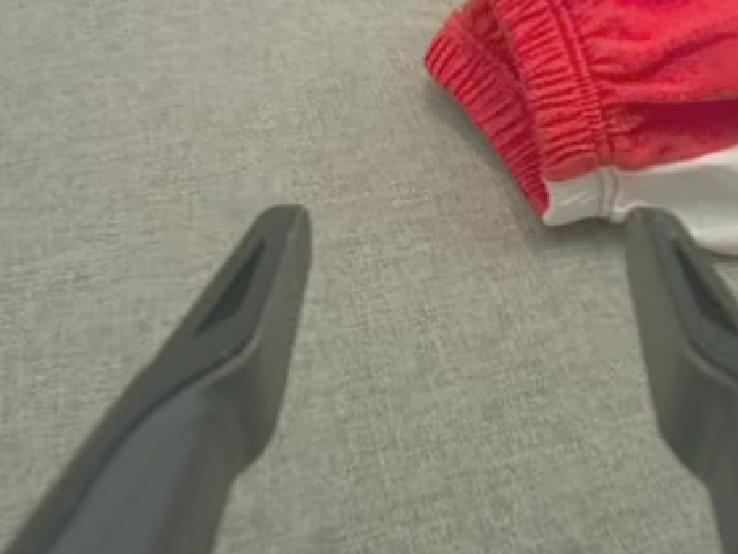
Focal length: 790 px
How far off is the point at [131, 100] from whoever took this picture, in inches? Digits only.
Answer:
9.2
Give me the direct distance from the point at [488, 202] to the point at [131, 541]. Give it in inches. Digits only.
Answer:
5.9
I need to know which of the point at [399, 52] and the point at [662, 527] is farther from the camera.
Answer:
point at [399, 52]
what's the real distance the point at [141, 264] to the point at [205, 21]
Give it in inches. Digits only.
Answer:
4.3
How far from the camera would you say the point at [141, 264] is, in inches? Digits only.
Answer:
7.6
